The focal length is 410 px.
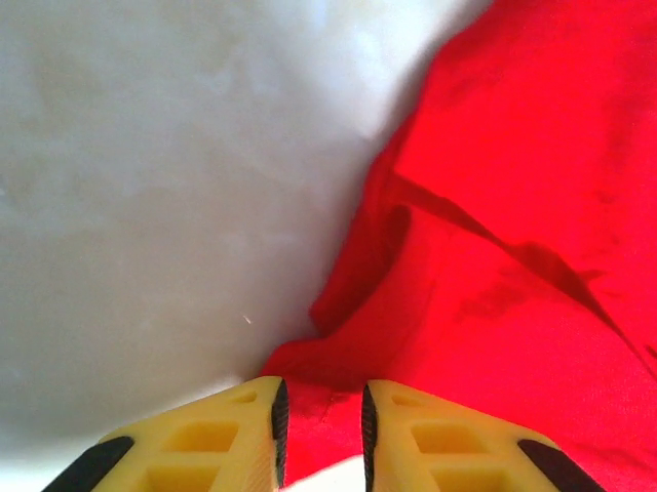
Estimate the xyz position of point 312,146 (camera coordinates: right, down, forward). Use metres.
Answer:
(-0.002, -0.021, 0.082)

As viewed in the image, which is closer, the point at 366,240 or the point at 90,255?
the point at 90,255

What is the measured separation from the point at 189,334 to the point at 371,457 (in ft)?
0.148

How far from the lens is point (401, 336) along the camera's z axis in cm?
10.5

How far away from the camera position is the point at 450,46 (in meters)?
0.087

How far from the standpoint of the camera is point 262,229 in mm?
85

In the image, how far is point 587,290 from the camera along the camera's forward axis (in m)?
0.129

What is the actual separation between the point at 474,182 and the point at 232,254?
64 millimetres

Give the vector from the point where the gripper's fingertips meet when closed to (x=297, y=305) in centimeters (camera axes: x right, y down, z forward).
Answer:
(-0.7, -2.0, 0.5)

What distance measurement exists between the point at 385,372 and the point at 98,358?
0.219 feet

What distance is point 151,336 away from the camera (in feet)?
0.269

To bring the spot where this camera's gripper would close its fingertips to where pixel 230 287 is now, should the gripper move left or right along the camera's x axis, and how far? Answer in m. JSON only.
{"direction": "left", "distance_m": 0.020}

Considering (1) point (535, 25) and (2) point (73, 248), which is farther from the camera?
(1) point (535, 25)

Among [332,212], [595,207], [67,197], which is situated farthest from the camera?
[595,207]

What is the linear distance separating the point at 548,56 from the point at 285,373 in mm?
101

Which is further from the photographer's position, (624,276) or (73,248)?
(624,276)

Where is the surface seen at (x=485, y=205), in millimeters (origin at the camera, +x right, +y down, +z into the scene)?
(44, -12, 108)

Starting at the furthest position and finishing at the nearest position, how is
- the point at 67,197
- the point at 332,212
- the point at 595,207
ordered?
the point at 595,207, the point at 332,212, the point at 67,197

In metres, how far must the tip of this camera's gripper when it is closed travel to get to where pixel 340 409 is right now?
0.012

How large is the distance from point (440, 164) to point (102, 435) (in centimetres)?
9.8

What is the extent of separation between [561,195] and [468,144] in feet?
0.135

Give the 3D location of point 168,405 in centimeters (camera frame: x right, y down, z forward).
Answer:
(-3.5, 3.6, 9.1)

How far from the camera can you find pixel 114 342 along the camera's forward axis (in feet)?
0.258

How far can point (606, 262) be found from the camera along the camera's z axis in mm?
131

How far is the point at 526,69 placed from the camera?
3.81 inches

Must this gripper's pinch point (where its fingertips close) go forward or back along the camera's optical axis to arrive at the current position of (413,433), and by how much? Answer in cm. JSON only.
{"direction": "back", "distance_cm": 2.4}

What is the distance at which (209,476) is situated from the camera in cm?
5.9
